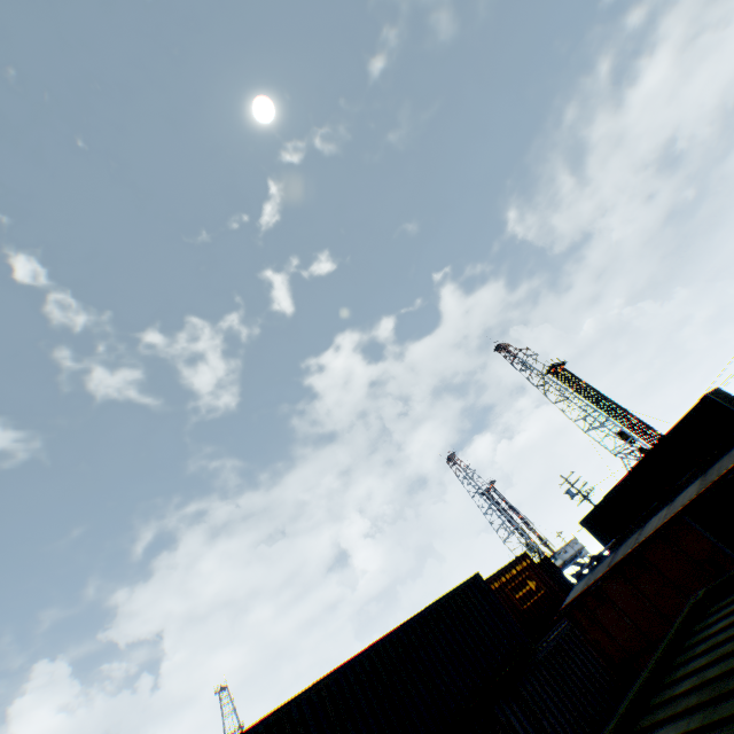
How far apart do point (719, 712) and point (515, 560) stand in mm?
18965

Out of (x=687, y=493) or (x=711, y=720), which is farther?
(x=687, y=493)

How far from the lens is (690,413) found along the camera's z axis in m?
20.7

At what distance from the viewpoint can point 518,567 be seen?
18.5 m

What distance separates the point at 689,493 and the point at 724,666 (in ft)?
25.8

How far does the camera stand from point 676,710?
2.72 m

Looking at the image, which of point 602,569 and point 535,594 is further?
point 535,594

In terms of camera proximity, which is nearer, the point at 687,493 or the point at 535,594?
the point at 687,493

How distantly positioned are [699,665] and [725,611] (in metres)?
0.92

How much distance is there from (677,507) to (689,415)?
16.2 m

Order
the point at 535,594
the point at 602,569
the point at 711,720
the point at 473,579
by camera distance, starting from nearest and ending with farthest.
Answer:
the point at 711,720 → the point at 602,569 → the point at 473,579 → the point at 535,594

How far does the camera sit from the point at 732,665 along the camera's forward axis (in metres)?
2.65

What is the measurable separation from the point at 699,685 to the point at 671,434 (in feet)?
79.6

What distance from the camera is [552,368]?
192 feet

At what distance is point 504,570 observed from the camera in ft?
59.4

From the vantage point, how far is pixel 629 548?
9664 mm

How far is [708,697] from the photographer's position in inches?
100

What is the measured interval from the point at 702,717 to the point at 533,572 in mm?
19046

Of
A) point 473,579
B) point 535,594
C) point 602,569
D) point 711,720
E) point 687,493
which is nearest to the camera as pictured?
point 711,720

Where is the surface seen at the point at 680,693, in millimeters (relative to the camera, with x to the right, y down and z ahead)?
(2494, 2594, 2918)

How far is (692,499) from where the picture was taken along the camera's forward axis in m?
8.36

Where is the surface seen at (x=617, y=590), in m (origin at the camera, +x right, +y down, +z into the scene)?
(6.76, 6.02, 9.91)

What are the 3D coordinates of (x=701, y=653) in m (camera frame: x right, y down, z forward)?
(2.97, 2.54, 3.26)
